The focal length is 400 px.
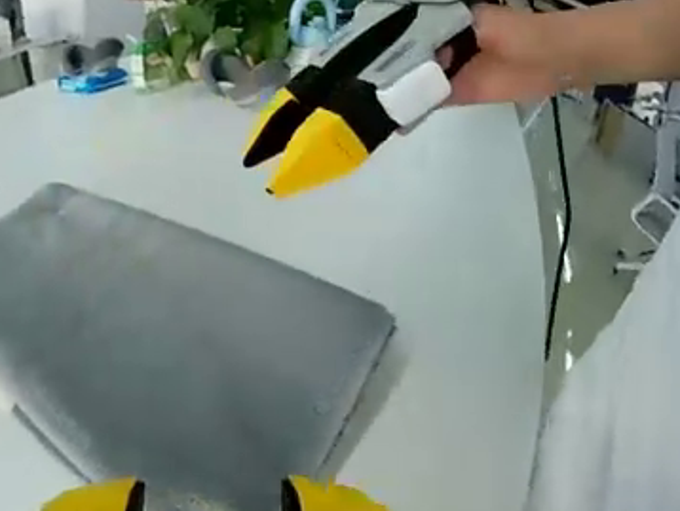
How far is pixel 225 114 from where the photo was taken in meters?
0.589

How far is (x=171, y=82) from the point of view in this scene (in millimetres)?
726

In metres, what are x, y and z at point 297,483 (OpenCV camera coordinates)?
(-0.010, 0.069, 0.109)

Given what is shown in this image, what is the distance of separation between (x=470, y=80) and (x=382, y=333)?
0.530 ft

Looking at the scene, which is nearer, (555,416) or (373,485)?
(373,485)

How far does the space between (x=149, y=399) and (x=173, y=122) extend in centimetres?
48.7

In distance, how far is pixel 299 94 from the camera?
0.204 metres

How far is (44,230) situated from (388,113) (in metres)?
0.287

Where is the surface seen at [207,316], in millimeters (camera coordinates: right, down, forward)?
(-81, 38, 238)

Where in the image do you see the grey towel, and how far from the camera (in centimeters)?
(154, 346), 21.0 centimeters

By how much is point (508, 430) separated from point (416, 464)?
0.070m

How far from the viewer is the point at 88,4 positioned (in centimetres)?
227.7

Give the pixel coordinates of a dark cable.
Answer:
(566, 223)

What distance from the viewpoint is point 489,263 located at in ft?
1.203

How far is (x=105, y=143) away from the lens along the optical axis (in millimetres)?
470

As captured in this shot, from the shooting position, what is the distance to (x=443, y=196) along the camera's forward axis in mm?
461

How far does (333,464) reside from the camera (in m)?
0.188

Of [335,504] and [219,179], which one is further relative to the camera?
[219,179]
